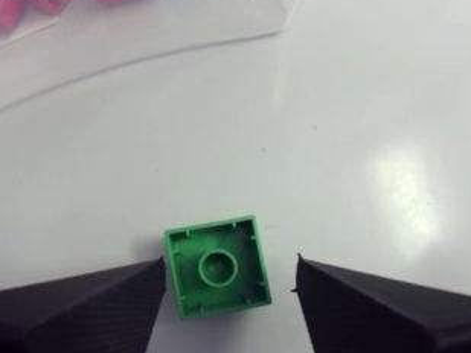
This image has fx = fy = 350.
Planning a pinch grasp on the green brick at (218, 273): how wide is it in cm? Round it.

3 cm

